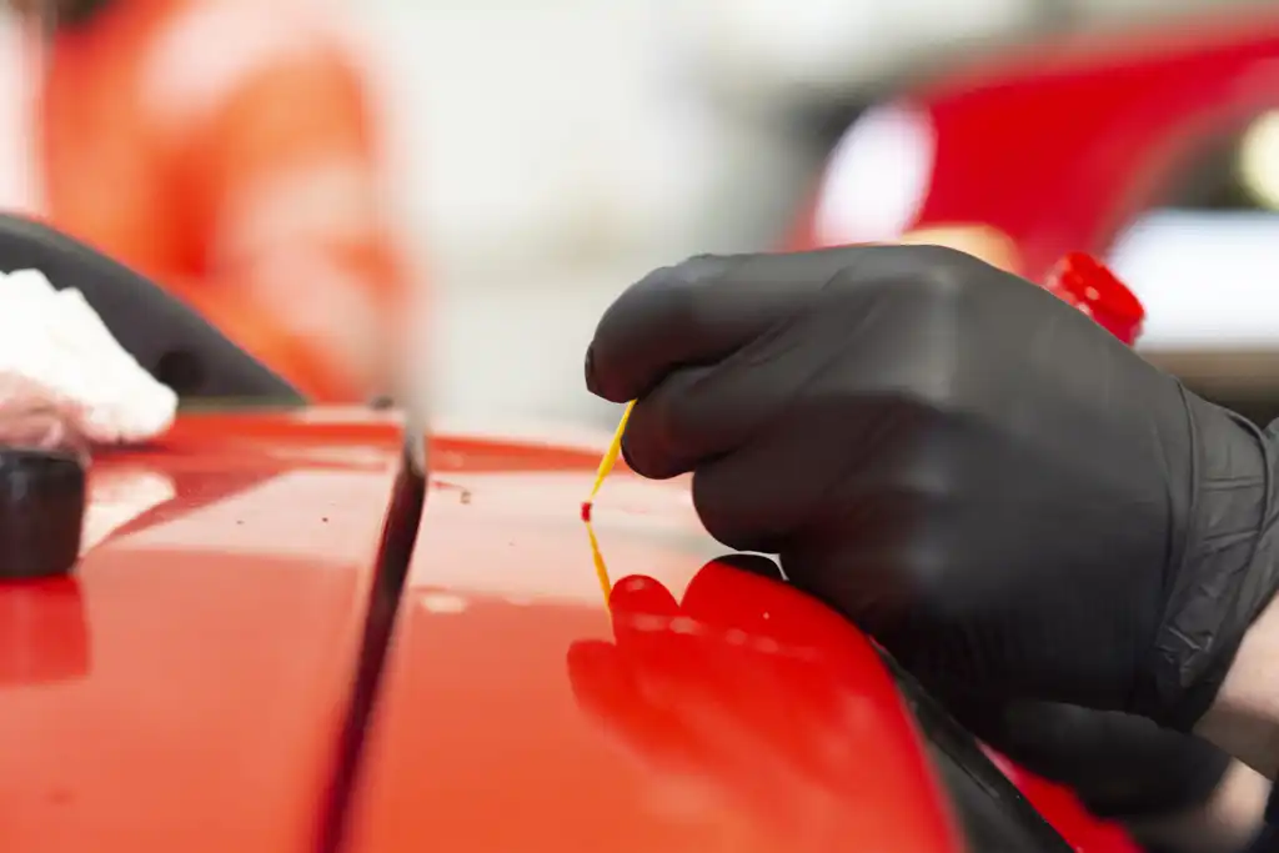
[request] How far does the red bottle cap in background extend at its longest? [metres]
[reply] 0.027 m
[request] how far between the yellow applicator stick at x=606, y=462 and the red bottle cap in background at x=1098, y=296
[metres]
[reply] 0.131 m
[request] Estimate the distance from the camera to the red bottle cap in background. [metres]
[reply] 0.437 m
